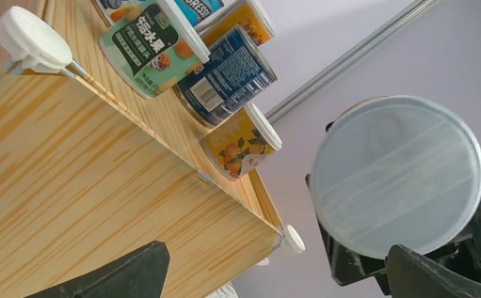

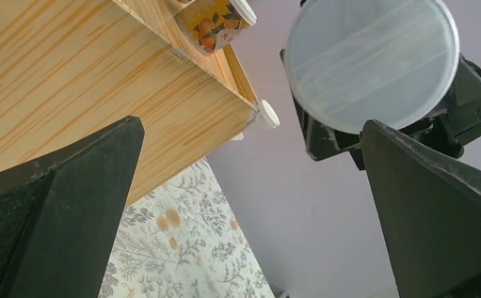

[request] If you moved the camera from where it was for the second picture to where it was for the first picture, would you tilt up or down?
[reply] up
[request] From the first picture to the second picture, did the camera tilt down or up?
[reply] down
